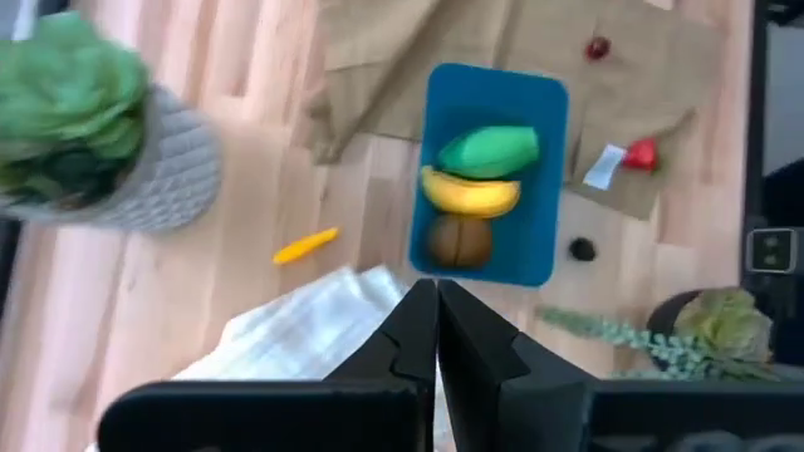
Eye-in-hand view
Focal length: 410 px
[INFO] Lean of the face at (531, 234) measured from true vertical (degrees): 7
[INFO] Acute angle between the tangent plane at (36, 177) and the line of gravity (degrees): 44
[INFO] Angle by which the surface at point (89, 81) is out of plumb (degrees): 85
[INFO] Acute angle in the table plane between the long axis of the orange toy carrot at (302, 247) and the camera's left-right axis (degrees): 27
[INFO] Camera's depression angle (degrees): 83
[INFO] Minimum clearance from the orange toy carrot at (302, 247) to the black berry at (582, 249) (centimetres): 23.3
